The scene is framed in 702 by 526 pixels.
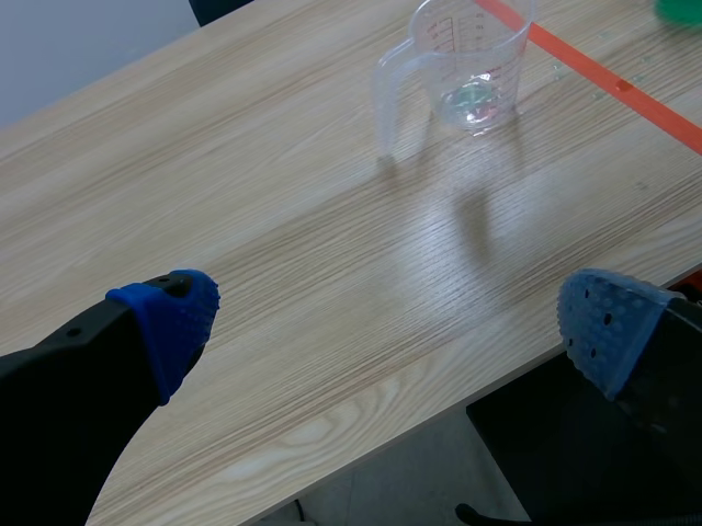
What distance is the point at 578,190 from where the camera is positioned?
0.326 meters

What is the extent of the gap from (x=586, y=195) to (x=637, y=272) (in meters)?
0.070

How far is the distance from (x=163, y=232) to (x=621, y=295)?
1.292 feet

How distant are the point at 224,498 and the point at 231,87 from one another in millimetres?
428

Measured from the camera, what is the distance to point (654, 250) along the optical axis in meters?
0.290

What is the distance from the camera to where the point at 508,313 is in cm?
29.2

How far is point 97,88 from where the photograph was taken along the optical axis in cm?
56.8

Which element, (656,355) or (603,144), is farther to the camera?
(603,144)

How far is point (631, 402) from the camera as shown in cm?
8.9

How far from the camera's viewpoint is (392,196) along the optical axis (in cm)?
36.4

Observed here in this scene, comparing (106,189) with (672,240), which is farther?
(106,189)

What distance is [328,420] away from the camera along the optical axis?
0.284 metres

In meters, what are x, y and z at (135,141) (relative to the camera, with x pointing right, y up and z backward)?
(-0.249, 0.148, -0.487)

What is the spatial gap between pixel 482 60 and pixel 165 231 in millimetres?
309

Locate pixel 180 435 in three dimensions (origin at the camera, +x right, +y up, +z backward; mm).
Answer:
(-122, -116, -301)

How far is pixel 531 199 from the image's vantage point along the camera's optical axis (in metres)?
0.332

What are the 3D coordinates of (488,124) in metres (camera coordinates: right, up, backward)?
(0.117, 0.128, -0.374)

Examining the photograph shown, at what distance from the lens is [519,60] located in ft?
1.087

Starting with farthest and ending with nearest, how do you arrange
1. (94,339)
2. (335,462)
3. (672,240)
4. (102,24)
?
(102,24) > (672,240) > (335,462) > (94,339)

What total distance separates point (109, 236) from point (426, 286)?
0.314 meters

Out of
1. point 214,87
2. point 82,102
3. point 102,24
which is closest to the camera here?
point 214,87

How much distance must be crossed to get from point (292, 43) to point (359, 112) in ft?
0.547
